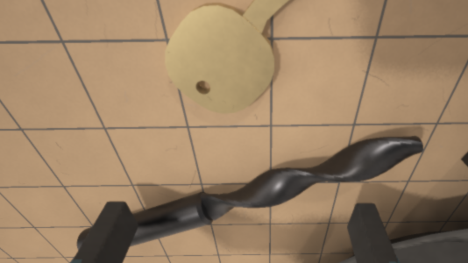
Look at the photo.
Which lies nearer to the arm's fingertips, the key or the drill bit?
The drill bit
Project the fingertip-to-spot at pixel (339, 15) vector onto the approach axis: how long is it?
0.5 inches
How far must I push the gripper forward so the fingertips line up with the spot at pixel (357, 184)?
0.5 inches
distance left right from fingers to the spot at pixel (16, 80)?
Left by 2.4 inches
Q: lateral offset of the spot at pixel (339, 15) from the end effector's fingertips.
Right by 1.0 inches
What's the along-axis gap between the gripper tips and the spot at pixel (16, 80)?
0.4 inches
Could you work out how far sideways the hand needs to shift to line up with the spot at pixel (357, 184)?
Right by 1.8 inches
